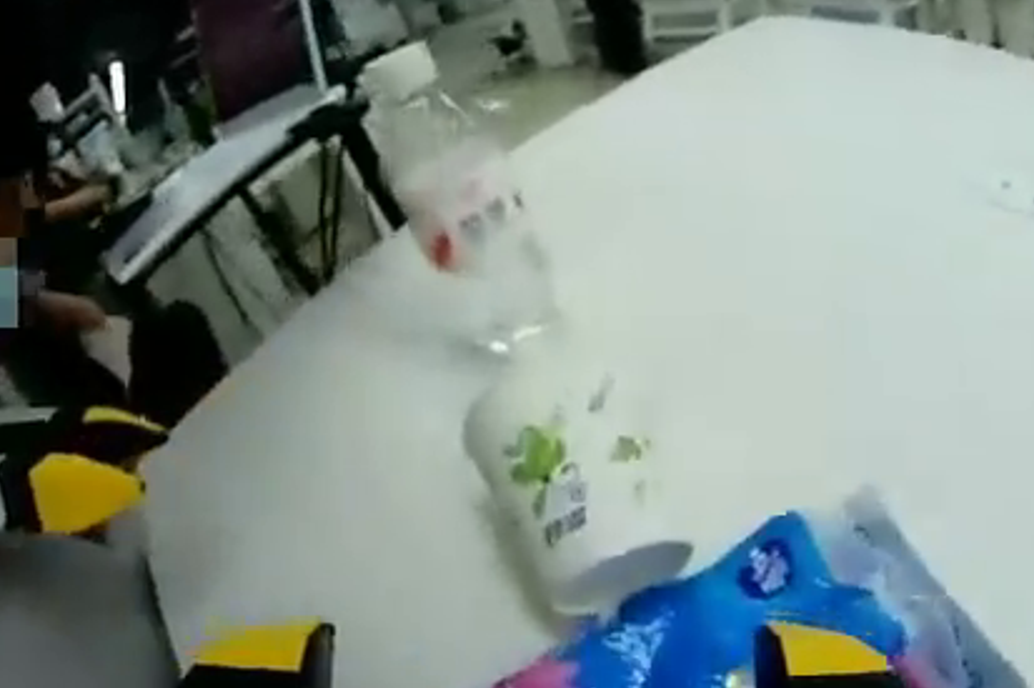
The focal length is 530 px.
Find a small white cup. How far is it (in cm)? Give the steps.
Position in the image: (559, 441)
Opposite edges: (504, 514), (648, 434)
Size in pixels = √((648 - 504)² + (514 - 434)²) = 165 px
True size ≈ 5.7 cm
Depth = focal length × true size / size in pixels = 530 × 5.7 / 165 = 18.3 cm
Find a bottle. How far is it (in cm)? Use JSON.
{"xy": [451, 181], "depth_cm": 23.3}
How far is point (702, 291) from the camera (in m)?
0.297
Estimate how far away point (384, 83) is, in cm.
20.9
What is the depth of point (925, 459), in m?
0.179
